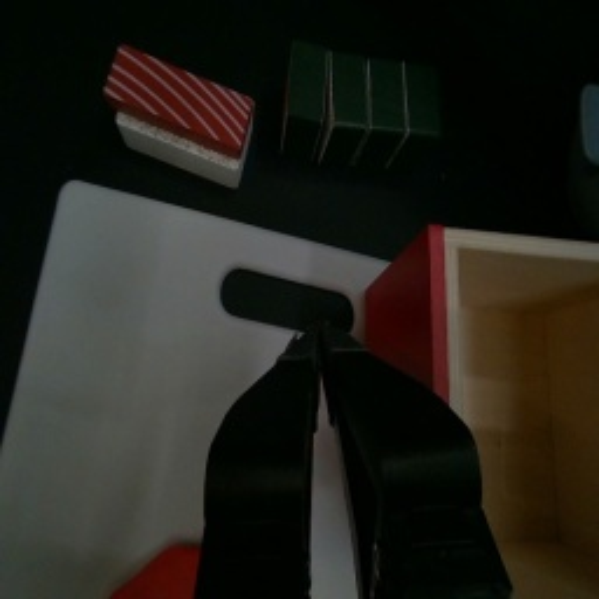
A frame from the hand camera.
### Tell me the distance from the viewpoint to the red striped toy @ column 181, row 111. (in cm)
~22.5 centimetres.

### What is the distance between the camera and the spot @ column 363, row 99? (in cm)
~24.4 centimetres.

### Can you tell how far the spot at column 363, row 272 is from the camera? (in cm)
~26.5 centimetres.

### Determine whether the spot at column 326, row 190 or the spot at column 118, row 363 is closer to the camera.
The spot at column 118, row 363.

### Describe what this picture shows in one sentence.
A black gripper is above a pale cutting board with a handle slot, beside an open wooden box with a red side, with a red-and-white striped block and a dark green segmented block behind on a dark surface.

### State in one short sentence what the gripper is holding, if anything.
The gripper is not holding anything.

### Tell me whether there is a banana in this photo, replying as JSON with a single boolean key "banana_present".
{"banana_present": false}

